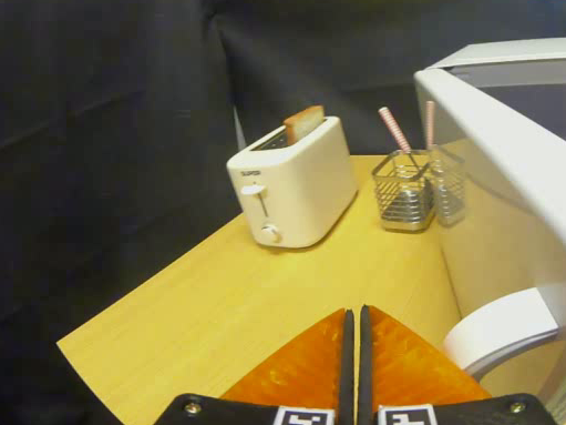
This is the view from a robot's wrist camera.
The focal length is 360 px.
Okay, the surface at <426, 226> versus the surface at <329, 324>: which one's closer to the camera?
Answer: The surface at <329, 324>.
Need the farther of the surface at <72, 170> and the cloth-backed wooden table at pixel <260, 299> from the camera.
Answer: The surface at <72, 170>.
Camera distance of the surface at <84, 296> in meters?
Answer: 0.771 metres.
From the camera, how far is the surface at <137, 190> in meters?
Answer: 0.838 metres.
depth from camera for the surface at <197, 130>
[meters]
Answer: 0.917 metres.
